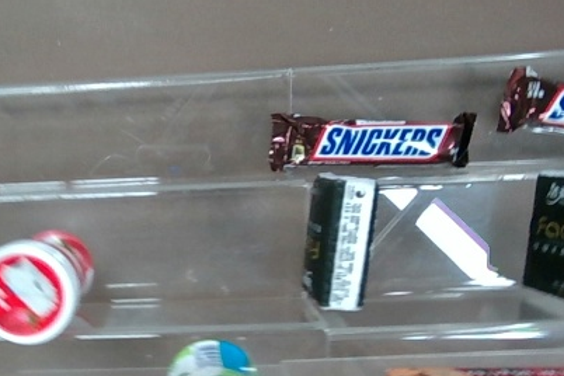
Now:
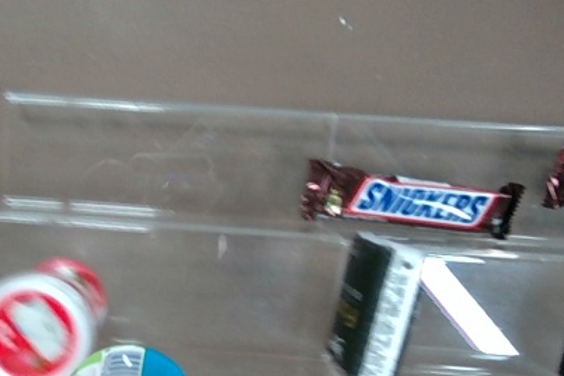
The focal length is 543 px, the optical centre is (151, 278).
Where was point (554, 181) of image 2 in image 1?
[506, 106]
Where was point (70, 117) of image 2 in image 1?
[46, 102]
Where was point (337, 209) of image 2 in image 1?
[302, 157]
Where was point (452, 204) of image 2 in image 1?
[409, 139]
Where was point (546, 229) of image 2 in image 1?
[504, 154]
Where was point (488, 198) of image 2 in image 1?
[443, 129]
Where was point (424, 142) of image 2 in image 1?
[380, 85]
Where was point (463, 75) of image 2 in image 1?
[410, 16]
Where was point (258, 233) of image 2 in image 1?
[228, 187]
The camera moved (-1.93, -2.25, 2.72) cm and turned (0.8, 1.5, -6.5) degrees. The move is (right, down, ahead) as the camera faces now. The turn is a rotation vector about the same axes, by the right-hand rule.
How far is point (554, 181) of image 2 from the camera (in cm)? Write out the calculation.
Same point in image 1: (506, 106)
Lens distortion: too large to triangulate
Estimated depth ≈ 36.4 cm
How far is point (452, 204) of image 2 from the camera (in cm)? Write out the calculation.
Same point in image 1: (409, 139)
Lens distortion: small
With the camera's turn undone = (409, 139) rotated by (-0.8, -1.5, 6.5) degrees = (404, 177)
Parallax in x = 404 - 452 = -48 px
Pixels from centre = 404 - 151 = 253 px
Depth = (focal length × move right - pixels from centre × move ahead) / parallax = (543 × (-1.93) - 253 × 2.72) / (-48) = (-1047.99 - 688.16) / (-48) = -1736.15 / (-48) = 36.2 cm
